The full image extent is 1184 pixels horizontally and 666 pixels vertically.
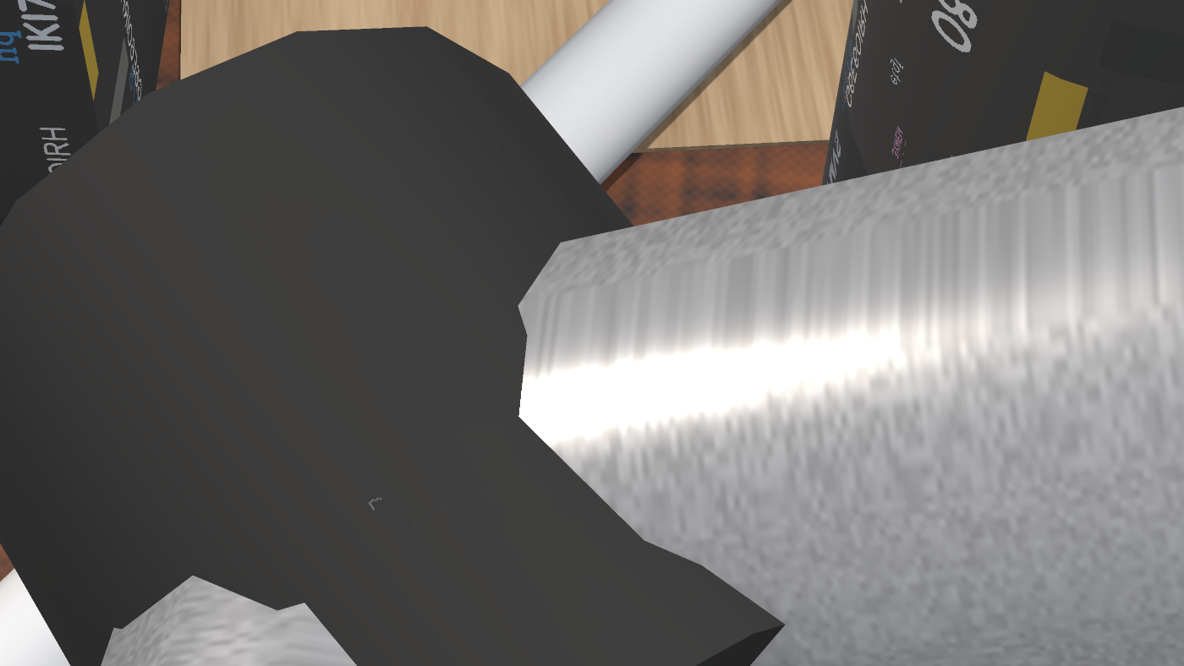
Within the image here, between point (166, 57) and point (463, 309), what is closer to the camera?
point (463, 309)

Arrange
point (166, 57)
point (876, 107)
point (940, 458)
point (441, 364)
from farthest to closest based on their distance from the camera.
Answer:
point (166, 57), point (876, 107), point (441, 364), point (940, 458)

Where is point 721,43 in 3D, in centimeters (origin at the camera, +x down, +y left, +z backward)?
(-5.9, -2.6, -49.4)

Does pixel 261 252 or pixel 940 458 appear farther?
pixel 261 252

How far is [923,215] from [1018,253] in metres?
0.013

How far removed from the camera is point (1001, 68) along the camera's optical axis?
0.352m

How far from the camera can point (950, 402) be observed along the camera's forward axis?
9.38 inches

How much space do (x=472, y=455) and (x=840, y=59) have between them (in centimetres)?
27.5

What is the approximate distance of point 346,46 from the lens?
29.2 cm

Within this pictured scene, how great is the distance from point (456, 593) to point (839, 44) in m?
0.290

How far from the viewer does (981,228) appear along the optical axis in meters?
0.245

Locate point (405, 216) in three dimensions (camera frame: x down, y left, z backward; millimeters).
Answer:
(-13, 21, -274)

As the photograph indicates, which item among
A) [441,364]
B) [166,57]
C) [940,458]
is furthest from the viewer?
[166,57]

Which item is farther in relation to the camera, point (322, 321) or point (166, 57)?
point (166, 57)

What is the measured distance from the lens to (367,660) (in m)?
0.248

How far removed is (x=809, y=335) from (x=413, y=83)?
7.0cm

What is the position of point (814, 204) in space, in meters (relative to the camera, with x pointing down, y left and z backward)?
(-0.014, -0.024, -0.264)

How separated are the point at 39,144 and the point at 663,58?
4.83 inches

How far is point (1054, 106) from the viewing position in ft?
1.154

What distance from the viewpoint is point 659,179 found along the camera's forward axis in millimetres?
494

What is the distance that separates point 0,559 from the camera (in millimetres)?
436

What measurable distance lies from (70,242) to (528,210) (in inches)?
2.07

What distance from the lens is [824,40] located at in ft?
1.693
